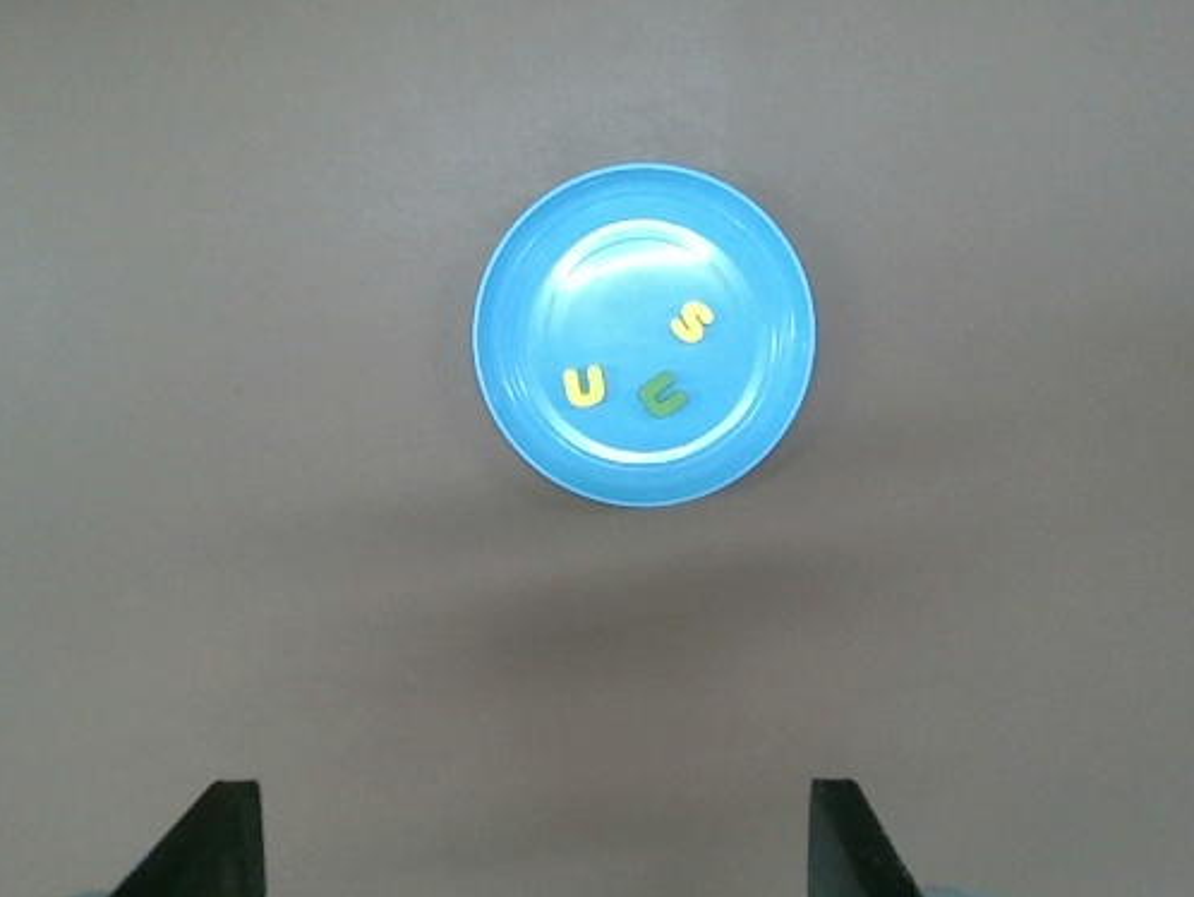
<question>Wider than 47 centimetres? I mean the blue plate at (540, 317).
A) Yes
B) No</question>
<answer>B</answer>
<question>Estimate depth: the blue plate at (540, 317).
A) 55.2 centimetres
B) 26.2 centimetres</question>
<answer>A</answer>
